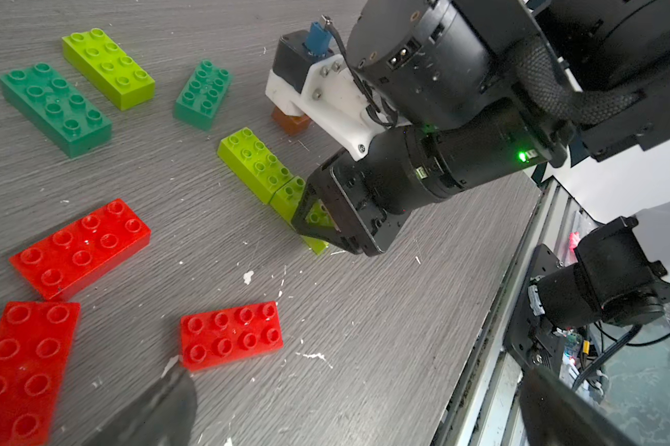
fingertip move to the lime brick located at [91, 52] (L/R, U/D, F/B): left: 212 millimetres; up: 59 millimetres; forward: 238 millimetres
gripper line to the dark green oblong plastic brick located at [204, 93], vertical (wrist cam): up: 23 millimetres
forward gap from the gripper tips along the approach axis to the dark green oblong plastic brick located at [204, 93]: 267 millimetres
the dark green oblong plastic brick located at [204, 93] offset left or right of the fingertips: left: 138 millimetres
